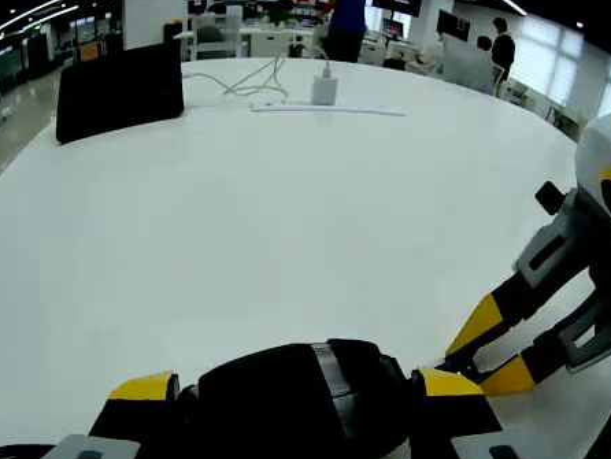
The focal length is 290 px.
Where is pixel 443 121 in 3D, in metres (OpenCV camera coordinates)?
(0.293, -0.231, 0.543)

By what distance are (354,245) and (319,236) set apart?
1.12 inches

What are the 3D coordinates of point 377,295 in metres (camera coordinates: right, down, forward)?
(0.050, 0.046, 0.195)

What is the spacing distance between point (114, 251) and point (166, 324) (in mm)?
86

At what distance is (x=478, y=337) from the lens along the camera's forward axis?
143 millimetres

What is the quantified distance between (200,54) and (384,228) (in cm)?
313.8

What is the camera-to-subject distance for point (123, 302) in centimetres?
16.6

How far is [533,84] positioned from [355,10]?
3.973 m

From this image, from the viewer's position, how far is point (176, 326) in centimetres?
16.0

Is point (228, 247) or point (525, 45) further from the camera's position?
point (525, 45)

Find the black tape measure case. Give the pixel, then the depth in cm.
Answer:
(284, 433), 6.0 cm

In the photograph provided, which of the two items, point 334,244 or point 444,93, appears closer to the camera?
point 334,244

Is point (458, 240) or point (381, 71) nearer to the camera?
point (458, 240)

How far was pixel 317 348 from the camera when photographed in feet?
0.255

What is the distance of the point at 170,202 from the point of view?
249 mm

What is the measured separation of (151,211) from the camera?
0.236 meters

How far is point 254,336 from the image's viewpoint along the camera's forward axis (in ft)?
0.535

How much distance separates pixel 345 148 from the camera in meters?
0.362
